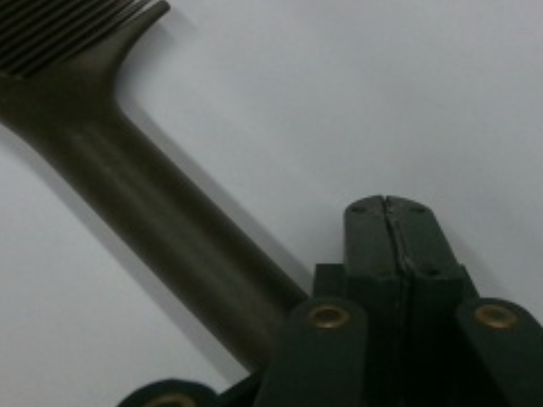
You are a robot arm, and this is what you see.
Prompt: What's the camera's distance to the surface at (335, 233) in inches? Round it. Number only.
Response: 5

Prompt: Of the surface at (457, 198) and the surface at (94, 160), which sits deeper in the scene?
Response: surface at (457, 198)

Prompt: Given 2 inches, is the surface at (92, 328) nearer the camera than that? Yes or no?
Response: No

